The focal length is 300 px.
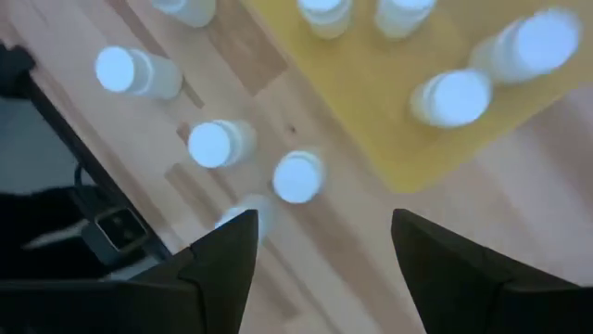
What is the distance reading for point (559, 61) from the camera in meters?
0.187

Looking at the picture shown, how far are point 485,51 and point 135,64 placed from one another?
0.271 m

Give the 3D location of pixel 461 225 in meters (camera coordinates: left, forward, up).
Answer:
(-0.155, 0.284, -0.053)

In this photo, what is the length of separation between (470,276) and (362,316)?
28.5cm

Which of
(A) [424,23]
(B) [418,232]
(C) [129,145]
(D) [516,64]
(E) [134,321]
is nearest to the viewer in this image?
(E) [134,321]

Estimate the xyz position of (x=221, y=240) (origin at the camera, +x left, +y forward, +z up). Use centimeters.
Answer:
(2.0, 7.8, -1.8)

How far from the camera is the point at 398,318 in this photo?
310 mm

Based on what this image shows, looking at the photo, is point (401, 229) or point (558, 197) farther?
point (558, 197)

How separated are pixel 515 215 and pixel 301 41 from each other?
0.254 metres

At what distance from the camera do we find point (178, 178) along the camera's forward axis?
325 millimetres

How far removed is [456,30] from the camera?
0.845ft

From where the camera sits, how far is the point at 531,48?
18.9 centimetres

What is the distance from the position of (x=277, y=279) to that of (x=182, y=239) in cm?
11.5

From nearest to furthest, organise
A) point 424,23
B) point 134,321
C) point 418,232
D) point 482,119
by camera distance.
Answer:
point 134,321 < point 418,232 < point 482,119 < point 424,23

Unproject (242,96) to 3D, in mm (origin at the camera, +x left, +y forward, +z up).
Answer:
(55, 299, 73)

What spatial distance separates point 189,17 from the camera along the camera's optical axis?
26.4 cm

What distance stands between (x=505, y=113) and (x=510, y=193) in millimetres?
102

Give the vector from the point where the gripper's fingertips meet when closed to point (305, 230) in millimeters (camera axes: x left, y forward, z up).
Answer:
(3, 202, -44)

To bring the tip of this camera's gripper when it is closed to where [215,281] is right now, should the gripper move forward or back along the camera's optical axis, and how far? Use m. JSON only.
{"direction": "back", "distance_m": 0.043}

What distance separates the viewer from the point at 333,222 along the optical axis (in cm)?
30.4

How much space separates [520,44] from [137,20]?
33.3cm

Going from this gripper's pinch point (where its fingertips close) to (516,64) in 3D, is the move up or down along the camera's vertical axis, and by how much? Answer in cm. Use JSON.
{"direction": "up", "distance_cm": 8.7}

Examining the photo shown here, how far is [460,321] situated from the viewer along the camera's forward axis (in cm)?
6.9

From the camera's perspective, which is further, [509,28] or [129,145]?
[129,145]

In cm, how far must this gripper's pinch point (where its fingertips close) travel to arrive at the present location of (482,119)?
17.0

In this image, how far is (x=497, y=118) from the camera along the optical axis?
20.8 centimetres

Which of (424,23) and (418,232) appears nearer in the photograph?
(418,232)
